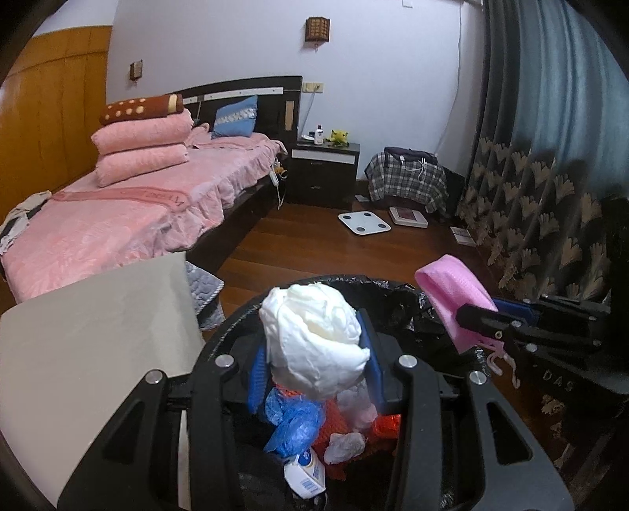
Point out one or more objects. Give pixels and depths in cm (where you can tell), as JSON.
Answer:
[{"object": "wooden floor", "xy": [314, 251], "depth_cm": 133.6}, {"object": "white scale", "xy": [364, 223], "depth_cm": 161.9}, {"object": "small white crumple", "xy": [346, 442], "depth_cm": 24.7}, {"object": "dark nightstand", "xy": [324, 173], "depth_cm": 166.0}, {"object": "white labelled bottle", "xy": [306, 471]}, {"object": "crumpled white tissue wad", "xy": [314, 338], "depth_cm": 8.2}]

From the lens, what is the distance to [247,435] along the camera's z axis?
0.704ft

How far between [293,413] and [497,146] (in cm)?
174.2

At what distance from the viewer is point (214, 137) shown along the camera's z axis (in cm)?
165.2

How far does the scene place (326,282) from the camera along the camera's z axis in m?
0.339

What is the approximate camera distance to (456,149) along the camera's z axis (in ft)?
5.416

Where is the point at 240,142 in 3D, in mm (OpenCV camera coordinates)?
(-537, -820, 1514)

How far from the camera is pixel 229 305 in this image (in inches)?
37.79

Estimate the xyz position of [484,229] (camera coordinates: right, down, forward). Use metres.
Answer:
(1.134, -0.193, 1.345)

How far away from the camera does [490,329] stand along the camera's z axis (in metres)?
0.117

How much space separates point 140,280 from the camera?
1.110 feet

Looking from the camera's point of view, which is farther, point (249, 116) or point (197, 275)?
point (249, 116)

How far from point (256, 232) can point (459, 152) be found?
1759 mm

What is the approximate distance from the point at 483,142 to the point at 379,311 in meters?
1.703

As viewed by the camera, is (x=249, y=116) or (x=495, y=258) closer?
(x=495, y=258)

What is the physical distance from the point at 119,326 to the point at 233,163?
114.5 cm

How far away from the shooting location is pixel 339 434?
27.7 cm

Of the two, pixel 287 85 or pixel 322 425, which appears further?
pixel 287 85
